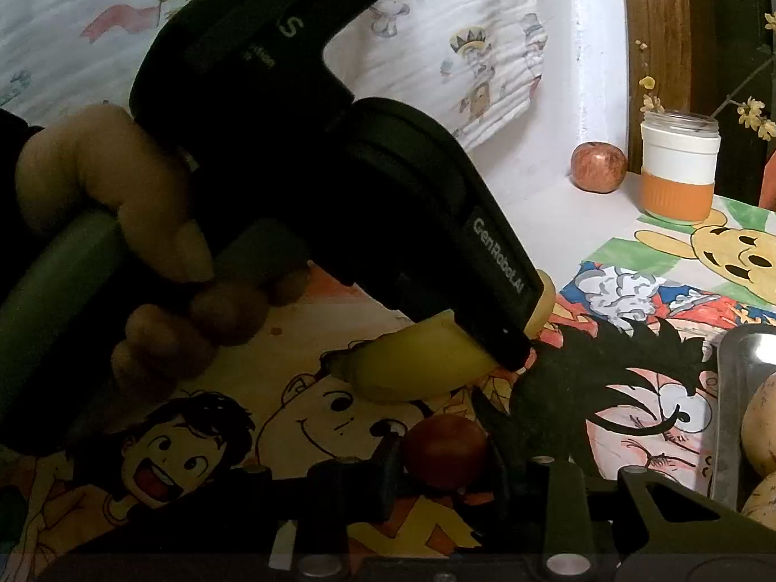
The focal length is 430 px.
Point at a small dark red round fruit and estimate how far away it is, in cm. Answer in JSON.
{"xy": [446, 450], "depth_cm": 12.9}
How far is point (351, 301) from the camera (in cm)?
26.6
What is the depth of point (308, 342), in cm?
24.0
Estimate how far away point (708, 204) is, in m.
0.346
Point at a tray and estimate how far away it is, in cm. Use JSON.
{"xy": [729, 404], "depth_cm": 16.3}
